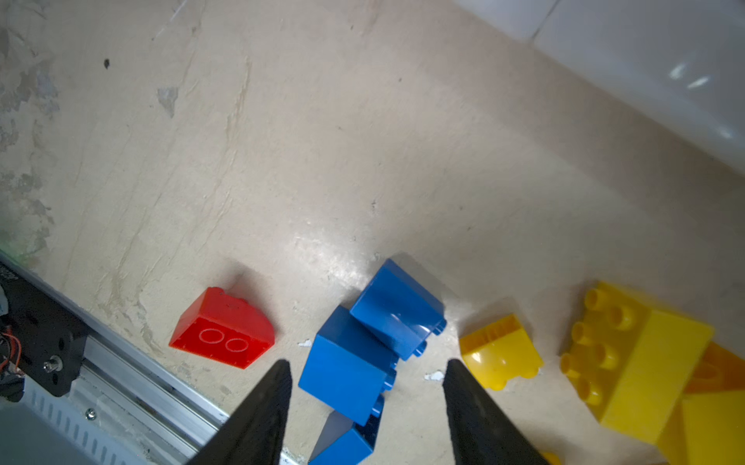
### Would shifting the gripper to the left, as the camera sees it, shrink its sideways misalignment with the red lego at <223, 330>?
yes

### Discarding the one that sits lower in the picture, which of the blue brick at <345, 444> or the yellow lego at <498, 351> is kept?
the yellow lego

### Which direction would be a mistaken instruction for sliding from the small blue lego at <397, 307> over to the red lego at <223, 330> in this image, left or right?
right

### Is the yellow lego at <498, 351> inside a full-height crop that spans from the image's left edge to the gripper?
no

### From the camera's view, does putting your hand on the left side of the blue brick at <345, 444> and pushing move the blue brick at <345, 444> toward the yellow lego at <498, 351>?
yes

